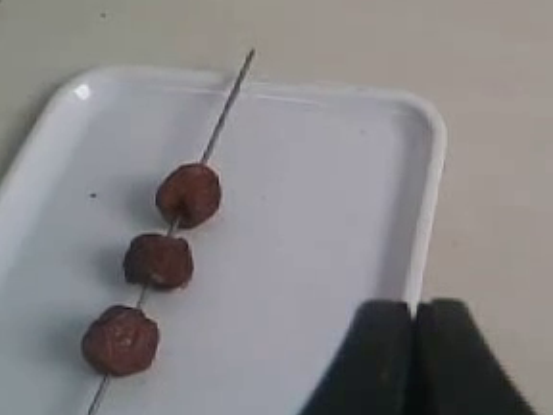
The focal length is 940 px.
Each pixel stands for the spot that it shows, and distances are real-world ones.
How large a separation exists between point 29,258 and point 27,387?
6.2cm

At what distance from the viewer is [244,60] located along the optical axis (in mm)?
489

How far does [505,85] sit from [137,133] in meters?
0.18

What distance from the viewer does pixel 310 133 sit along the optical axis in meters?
0.45

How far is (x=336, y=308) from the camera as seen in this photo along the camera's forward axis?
39.4cm

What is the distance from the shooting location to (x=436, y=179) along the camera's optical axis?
422mm

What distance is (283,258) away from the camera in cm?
41.2

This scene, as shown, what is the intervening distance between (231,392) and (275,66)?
0.18m

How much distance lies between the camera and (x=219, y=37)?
0.51m

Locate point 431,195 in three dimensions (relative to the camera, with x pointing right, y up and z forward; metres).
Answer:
(0.068, 0.005, 0.417)

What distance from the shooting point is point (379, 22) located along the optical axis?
0.50 meters

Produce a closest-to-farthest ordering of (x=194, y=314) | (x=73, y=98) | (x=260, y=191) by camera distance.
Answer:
(x=194, y=314)
(x=260, y=191)
(x=73, y=98)

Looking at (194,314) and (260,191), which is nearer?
(194,314)

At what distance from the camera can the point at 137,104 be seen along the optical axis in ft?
1.58

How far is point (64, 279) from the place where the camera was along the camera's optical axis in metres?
0.42

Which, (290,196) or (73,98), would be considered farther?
(73,98)

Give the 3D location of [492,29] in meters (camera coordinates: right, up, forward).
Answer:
(0.113, 0.093, 0.485)

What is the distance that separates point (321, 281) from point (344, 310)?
18 mm

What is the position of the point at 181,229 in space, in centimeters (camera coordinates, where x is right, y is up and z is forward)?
(-4.1, -0.9, 42.9)

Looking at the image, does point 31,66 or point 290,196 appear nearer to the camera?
point 290,196

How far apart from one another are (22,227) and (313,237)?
12.9 centimetres

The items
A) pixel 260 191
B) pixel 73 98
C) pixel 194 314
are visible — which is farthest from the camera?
pixel 73 98

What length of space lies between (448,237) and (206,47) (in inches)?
6.95
